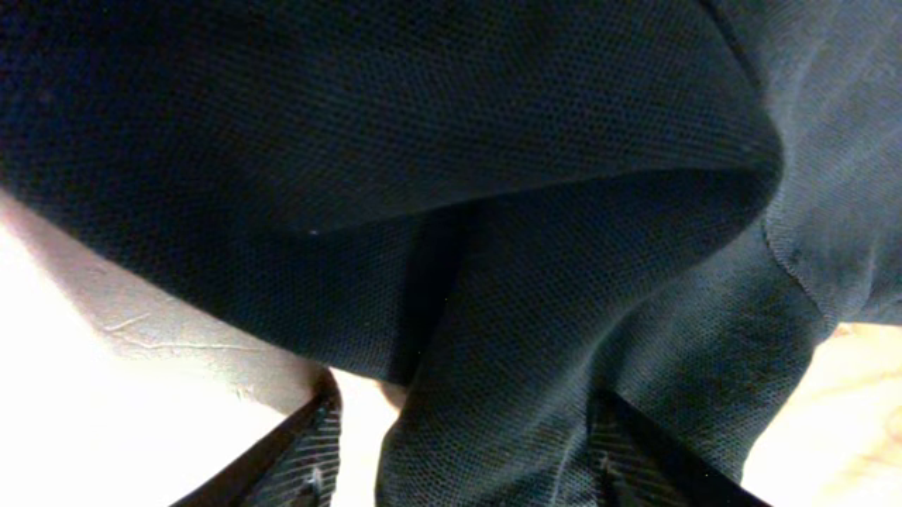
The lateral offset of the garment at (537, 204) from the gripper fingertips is 1.3 centimeters right.
